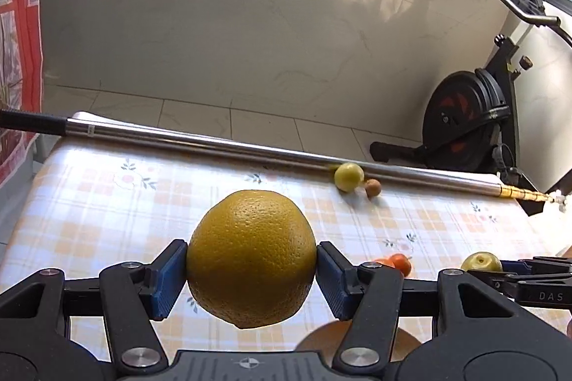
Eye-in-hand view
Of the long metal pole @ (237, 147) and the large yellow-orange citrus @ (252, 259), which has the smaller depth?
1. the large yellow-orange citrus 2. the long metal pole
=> 1
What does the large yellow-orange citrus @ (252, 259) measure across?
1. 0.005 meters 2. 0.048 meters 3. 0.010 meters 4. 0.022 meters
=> 2
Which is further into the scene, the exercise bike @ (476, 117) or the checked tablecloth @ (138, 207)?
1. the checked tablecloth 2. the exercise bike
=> 2
